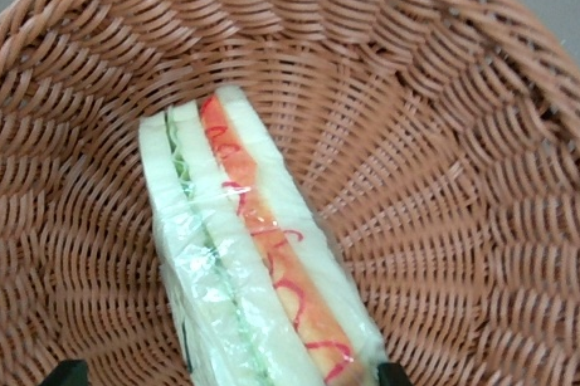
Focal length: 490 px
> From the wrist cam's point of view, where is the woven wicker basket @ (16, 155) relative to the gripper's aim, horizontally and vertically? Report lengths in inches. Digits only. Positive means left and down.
3.8, -2.7
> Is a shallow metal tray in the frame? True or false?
false
